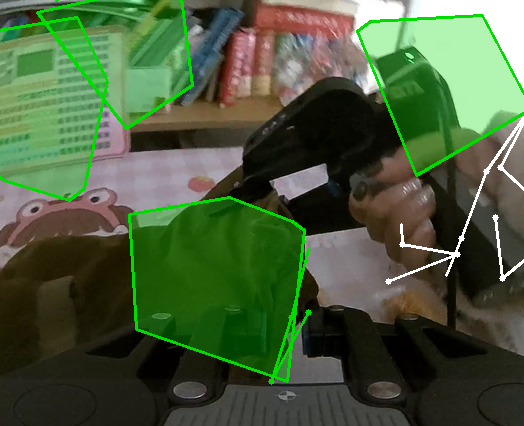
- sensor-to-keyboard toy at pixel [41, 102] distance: 405mm
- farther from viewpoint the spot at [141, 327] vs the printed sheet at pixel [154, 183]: The printed sheet at pixel [154, 183]
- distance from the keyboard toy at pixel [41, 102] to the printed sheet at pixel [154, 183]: 234mm
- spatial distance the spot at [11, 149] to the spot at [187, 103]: 322mm
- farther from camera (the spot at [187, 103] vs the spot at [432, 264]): The spot at [187, 103]
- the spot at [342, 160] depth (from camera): 204mm
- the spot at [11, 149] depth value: 397mm
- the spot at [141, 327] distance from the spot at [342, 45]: 615mm
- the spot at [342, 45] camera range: 558mm
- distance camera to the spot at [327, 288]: 321mm
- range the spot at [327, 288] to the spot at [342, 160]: 161mm
